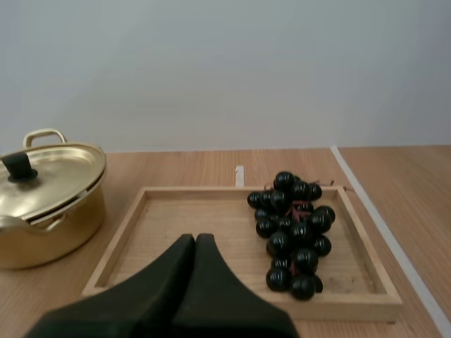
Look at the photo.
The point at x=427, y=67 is 5.3 inches above the work surface.
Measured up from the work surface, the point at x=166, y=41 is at 7.4 inches.
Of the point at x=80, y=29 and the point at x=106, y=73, the point at x=80, y=29 is higher.
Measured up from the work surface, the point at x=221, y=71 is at 5.5 inches.
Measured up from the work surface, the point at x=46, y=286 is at 0.0 inches.
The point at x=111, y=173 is 0.0 inches above the work surface.
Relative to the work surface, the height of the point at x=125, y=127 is 2.0 inches.
